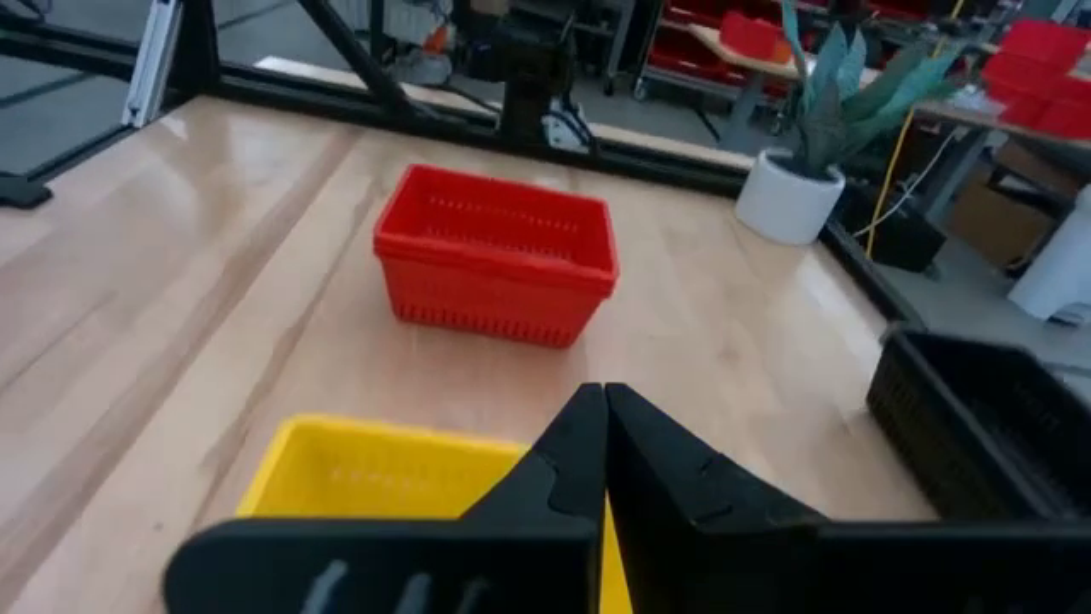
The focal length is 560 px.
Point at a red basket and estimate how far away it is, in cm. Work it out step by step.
Pixel: (464, 273)
Endpoints: (376, 235), (615, 280)
Apparent span = sqrt((615 - 376)**2 + (280 - 235)**2) = 243 px
Physical span ~ 14.3 cm
Depth = focal length * physical span / apparent span = 560 * 14.3 / 243 = 33.0 cm
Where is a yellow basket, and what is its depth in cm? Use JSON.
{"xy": [346, 468], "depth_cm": 20.7}
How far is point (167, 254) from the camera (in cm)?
37.5
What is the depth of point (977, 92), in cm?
227.7
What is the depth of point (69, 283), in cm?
33.4
